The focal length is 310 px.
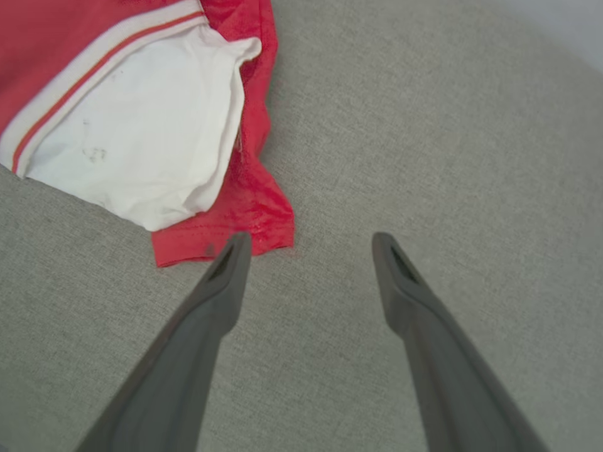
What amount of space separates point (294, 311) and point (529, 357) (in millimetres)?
177

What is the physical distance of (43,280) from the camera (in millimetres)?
185

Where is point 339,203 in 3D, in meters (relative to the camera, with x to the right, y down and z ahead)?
(0.026, -0.015, 0.208)

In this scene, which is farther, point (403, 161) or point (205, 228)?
point (403, 161)

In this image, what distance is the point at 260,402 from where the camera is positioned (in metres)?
0.193

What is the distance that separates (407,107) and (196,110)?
5.88 inches

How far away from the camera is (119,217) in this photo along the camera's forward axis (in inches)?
7.51

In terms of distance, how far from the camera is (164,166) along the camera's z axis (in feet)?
0.571

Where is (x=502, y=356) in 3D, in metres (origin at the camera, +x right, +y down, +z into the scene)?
(0.144, 0.094, 0.213)

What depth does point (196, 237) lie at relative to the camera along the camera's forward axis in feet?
0.586

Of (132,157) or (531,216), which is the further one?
(531,216)

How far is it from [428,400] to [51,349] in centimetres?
22.0

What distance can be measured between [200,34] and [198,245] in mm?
133

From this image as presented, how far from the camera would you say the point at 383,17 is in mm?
243

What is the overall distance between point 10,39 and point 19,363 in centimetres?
19.4

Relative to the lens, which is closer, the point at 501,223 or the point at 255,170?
the point at 255,170

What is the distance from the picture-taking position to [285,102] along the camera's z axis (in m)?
0.213

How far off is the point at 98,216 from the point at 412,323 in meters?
0.193

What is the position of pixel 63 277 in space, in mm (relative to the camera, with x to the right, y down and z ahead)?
(-145, 32, 186)

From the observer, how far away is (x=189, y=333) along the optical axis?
0.070 meters

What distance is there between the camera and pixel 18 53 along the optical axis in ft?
0.561
